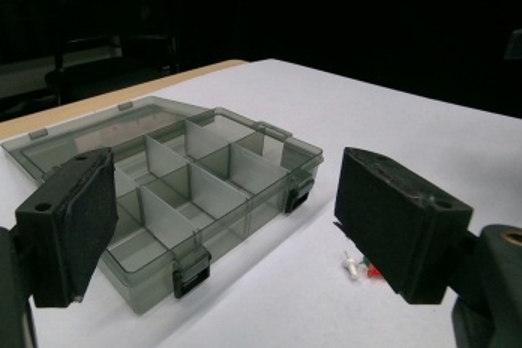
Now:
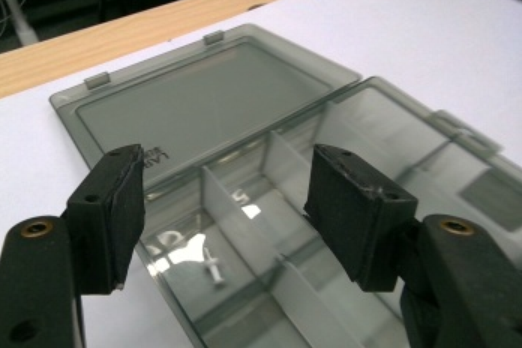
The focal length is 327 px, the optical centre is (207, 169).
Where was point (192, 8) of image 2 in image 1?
[115, 95]
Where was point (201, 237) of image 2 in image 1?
hidden
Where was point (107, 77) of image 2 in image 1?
[45, 131]
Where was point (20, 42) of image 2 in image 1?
out of view
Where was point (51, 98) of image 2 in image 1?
[2, 144]
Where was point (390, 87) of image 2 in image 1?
[229, 112]
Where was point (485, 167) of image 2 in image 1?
[283, 144]
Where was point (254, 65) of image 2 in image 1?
[152, 117]
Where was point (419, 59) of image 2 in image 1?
[267, 106]
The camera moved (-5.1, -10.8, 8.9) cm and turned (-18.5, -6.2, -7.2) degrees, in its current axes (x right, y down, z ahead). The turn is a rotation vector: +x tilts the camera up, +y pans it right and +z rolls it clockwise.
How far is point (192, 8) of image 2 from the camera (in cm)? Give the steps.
Same point in image 1: (115, 95)
Lens distortion: small
Corrected for the turn = (115, 95) rotated by (18.5, 6.2, 7.2) degrees = (160, -36)
Disparity in y = -36 - 8 = -44 px
Pixels from centre = -36 - 169 = -205 px
Depth = (focal length · move down - pixels from centre · move ahead) / disparity = (327 · (-10.8) - (-205) · 8.9) / (-44) = (-3531.6 - (-1824.5)) / (-44) = -1707.1 / (-44) = 38.8 cm
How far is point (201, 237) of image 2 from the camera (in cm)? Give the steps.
Same point in image 1: hidden, so can't triangulate
Depth ≈ 19.4 cm
